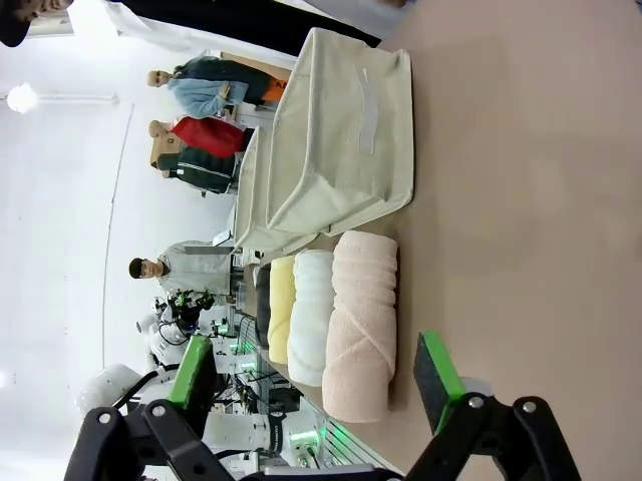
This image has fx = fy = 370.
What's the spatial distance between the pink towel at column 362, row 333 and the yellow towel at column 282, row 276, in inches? It's about 13.9 in.
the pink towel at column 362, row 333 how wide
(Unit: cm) About 7.5 cm across.
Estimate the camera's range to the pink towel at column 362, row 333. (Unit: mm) About 388 mm from the camera.
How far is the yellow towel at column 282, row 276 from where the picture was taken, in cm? About 71.7 cm.
